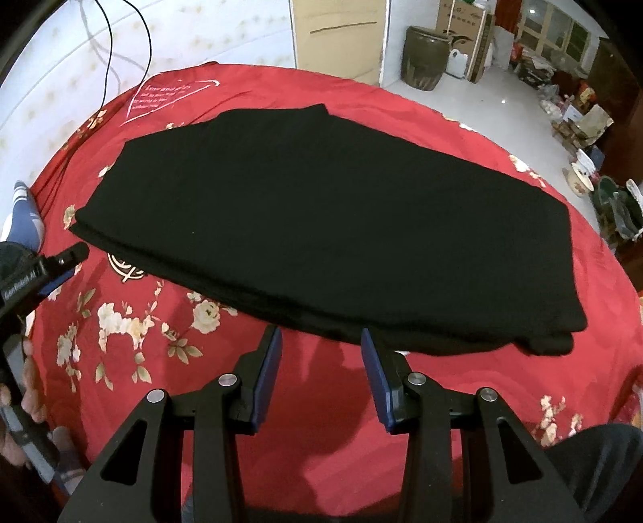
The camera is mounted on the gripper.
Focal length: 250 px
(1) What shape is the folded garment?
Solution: It is roughly a long rectangle with a slanted, narrower left end.
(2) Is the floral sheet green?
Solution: No, it's red.
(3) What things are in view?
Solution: Folded dark garment, floral red cloth, gripper jaws, bin, door, clutter
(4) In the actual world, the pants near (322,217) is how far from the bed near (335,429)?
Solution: My estimate is 15.4 centimeters.
